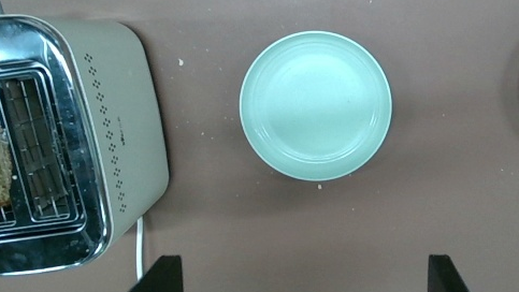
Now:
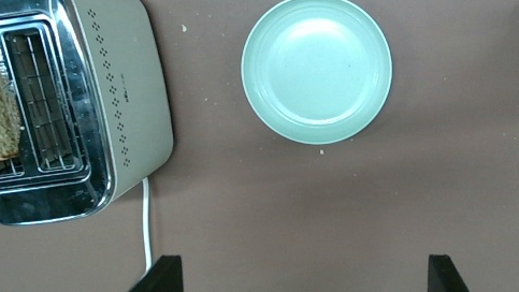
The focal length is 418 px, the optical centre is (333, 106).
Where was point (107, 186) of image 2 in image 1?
[104, 233]
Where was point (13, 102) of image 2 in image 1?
[5, 150]
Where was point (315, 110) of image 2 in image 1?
[313, 145]
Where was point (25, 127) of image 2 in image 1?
[17, 175]
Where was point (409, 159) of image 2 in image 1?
[407, 194]
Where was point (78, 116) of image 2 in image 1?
[74, 165]
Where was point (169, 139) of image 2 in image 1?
[164, 175]
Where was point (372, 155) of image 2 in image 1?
[370, 190]
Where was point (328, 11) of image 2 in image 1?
[328, 47]
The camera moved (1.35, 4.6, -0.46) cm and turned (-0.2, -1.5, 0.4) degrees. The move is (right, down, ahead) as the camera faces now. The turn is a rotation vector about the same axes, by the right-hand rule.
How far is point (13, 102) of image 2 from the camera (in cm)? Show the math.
In image 1: (5, 150)
Lens distortion: small
Without the rotation = (5, 150) rotated by (0.2, 1.5, -0.4) degrees = (23, 150)
Shift in y = 150 − 102 = 48 px
Pixels from centre = 150 − 106 = 44 px
Depth = (focal length × move down − pixels from centre × move ahead) ÷ shift = (418 × 4.6 − 44 × (-0.46)) ÷ 48 = (1922.8 − (-20.24)) ÷ 48 = 1943.04 ÷ 48 = 40.5 cm
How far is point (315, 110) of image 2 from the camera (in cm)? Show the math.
In image 1: (313, 145)
Lens distortion: small
Without the rotation = (313, 145) rotated by (0.2, 1.5, -0.4) degrees = (324, 144)
Shift in y = 144 − 110 = 34 px
Pixels from centre = 144 − 106 = 38 px
Depth = (focal length × move down − pixels from centre × move ahead) ÷ shift = (418 × 4.6 − 38 × (-0.46)) ÷ 34 = (1922.8 − (-17.48)) ÷ 34 = 1940.28 ÷ 34 = 57.1 cm
